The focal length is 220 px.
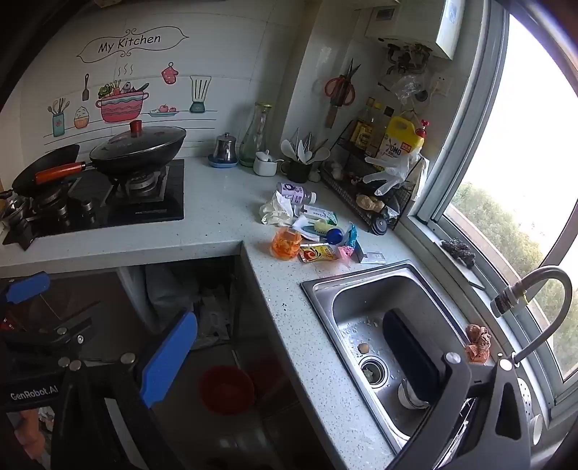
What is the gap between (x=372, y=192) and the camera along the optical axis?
0.663 m

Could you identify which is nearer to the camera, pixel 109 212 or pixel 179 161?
pixel 109 212

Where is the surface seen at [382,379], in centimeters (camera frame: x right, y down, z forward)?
(24.4, 35.4, 47.2)

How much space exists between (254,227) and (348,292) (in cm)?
27.2

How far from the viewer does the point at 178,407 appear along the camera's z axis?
667mm

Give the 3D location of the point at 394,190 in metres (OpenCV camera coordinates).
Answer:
(0.356, -0.193, 0.680)

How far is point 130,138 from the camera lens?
40.6cm

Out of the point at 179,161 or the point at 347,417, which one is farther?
the point at 179,161

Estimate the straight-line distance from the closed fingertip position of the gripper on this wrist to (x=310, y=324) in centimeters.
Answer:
26.2

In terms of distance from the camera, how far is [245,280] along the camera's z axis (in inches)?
19.70

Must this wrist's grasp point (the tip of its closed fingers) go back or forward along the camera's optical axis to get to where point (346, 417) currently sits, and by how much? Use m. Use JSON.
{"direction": "forward", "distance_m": 0.118}

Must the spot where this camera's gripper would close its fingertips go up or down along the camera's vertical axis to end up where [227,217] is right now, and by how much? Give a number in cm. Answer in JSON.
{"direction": "up", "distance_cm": 11.1}

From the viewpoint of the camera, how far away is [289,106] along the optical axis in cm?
66.6

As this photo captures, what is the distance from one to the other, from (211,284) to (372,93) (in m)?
0.980

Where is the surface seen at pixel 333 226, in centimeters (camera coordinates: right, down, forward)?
(11.5, -5.6, 58.7)

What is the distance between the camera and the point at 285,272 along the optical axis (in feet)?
1.471

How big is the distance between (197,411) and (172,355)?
3.178ft

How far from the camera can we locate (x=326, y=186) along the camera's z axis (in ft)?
2.774

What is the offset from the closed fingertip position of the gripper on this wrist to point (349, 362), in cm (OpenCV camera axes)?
(9.4, 15.5, 18.9)

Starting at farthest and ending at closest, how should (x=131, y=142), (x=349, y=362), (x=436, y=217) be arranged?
(x=436, y=217)
(x=131, y=142)
(x=349, y=362)

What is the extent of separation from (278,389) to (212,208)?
1.588 ft

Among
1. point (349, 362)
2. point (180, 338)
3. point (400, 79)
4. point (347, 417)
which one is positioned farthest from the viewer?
point (400, 79)

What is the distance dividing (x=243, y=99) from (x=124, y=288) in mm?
769

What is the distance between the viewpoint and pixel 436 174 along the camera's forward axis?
585mm

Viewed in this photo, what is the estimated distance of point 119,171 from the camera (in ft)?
1.285

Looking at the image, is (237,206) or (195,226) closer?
(195,226)

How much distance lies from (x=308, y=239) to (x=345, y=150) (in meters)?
0.532
